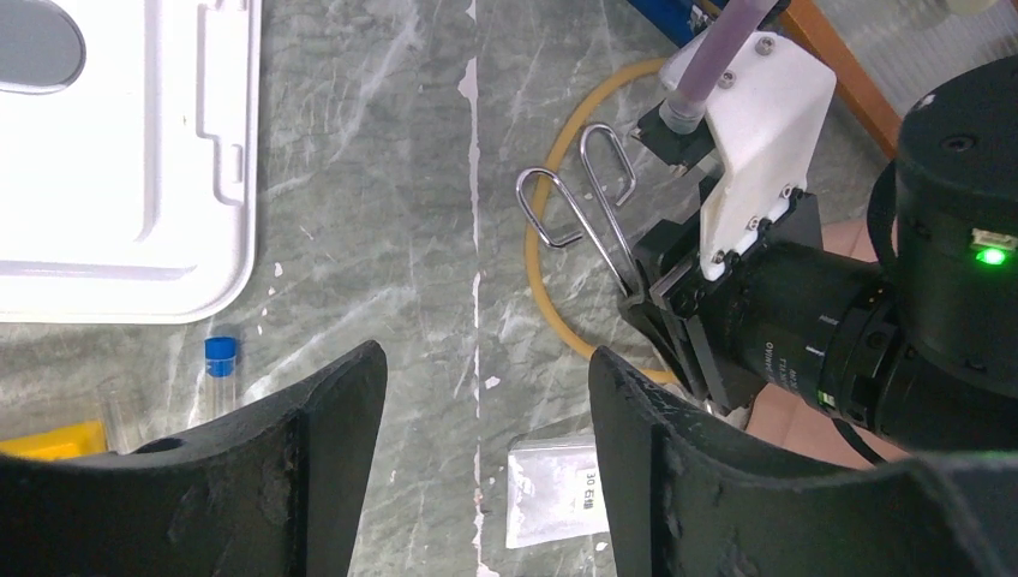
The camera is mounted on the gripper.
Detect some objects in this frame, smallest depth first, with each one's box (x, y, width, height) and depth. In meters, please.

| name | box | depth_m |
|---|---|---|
| white plastic tray | [0, 0, 261, 323] | 0.213 |
| yellow plastic object | [0, 421, 107, 39] | 0.225 |
| clear plastic tube | [205, 337, 31, 83] | 0.238 |
| clear plastic bag | [505, 435, 104, 113] | 0.317 |

